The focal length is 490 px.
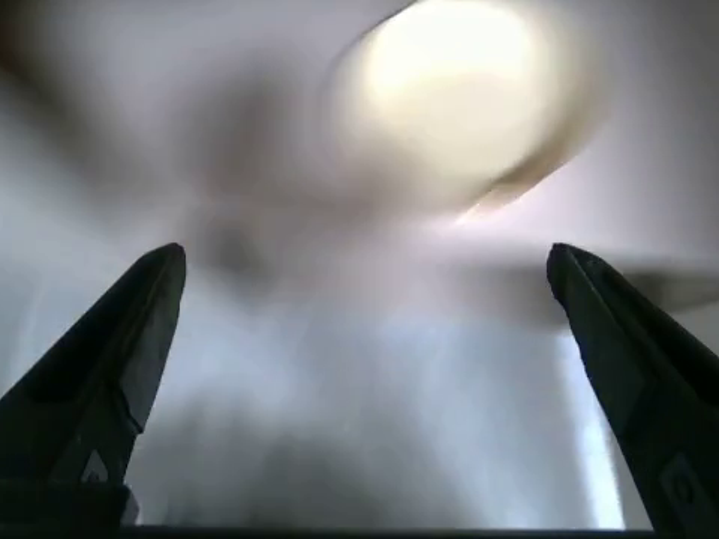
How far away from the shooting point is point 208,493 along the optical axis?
2.262 ft

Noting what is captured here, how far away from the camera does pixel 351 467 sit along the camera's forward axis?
2.190 ft

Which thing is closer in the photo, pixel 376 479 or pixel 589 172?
pixel 589 172

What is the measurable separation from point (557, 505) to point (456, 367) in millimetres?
209

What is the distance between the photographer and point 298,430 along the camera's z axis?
68.6 centimetres

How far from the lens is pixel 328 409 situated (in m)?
0.686

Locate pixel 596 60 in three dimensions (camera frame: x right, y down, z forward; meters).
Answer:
(0.163, -0.144, 0.343)

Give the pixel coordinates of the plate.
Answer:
(465, 98)

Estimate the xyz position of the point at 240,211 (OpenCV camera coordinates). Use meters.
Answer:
(-0.094, -0.046, 0.382)

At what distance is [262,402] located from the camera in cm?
70.0

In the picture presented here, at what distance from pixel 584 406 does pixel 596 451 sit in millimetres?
56

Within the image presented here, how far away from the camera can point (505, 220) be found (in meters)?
0.347

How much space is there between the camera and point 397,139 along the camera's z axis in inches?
14.31

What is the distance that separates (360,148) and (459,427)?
0.439 meters

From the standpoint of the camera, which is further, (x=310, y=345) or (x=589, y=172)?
(x=310, y=345)

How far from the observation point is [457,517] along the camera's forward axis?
63.6 centimetres

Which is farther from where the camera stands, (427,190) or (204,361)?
(204,361)

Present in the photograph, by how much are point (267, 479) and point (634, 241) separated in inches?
22.24
